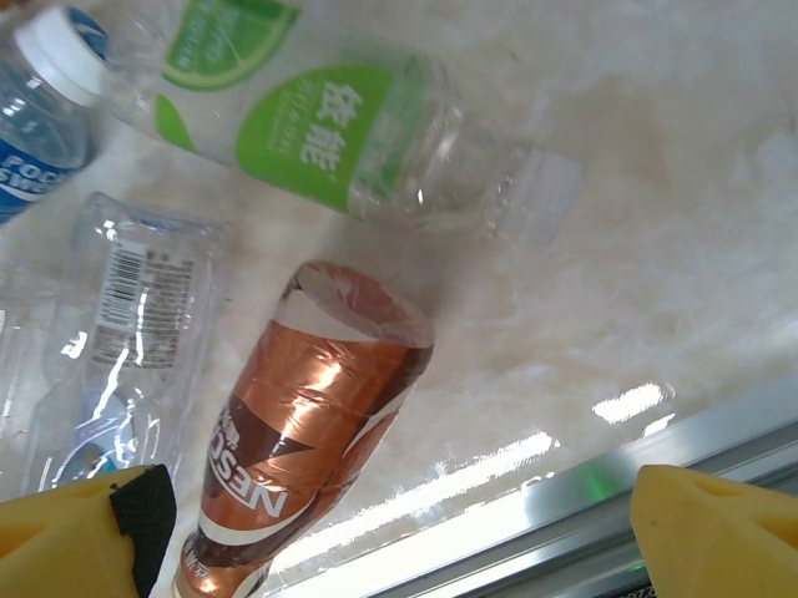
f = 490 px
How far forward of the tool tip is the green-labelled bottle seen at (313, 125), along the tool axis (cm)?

9 centimeters more.

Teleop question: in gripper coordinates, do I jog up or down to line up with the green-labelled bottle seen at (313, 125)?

Go up.

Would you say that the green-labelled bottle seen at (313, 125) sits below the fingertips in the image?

No.

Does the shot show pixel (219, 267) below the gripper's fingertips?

No.

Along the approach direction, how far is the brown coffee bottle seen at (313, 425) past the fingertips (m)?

0.05 meters.

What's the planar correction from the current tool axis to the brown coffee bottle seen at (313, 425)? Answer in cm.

Move 3 centimeters left and 3 centimeters down.

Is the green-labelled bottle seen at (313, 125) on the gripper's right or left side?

Left, that's it.

